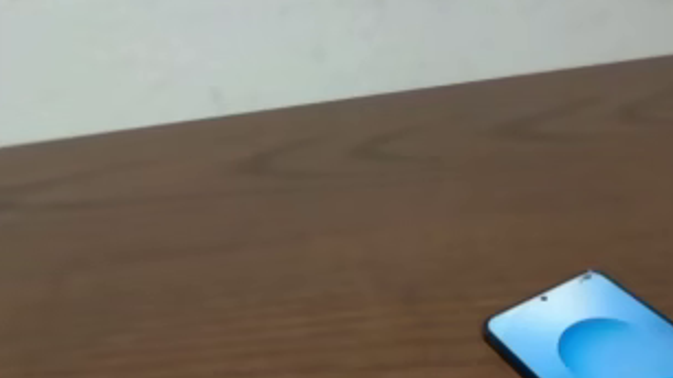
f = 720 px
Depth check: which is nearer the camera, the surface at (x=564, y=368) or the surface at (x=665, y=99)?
In the comparison between the surface at (x=564, y=368) and the surface at (x=665, y=99), the closer to the camera is the surface at (x=564, y=368).
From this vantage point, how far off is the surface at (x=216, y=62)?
Judging by eye, the surface at (x=216, y=62) is 60 cm from the camera.
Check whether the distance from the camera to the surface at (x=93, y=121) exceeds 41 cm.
yes
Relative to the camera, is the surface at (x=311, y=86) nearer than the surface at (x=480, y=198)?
no
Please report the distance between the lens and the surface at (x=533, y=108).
The estimated depth of the surface at (x=533, y=108) from the camera is 57 cm.
